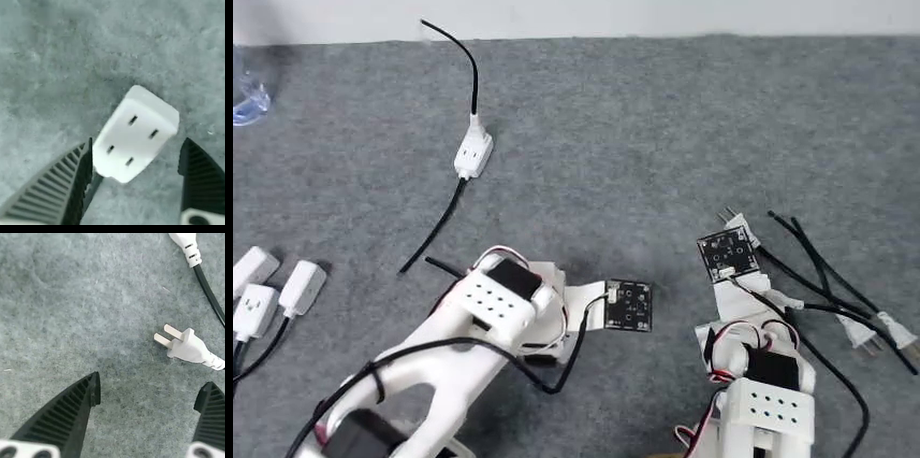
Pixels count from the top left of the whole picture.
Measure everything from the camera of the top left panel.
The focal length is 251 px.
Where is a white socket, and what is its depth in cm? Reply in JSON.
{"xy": [135, 133], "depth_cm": 12.4}
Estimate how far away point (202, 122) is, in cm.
13.8
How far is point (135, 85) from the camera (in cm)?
12.9
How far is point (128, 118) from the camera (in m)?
0.121
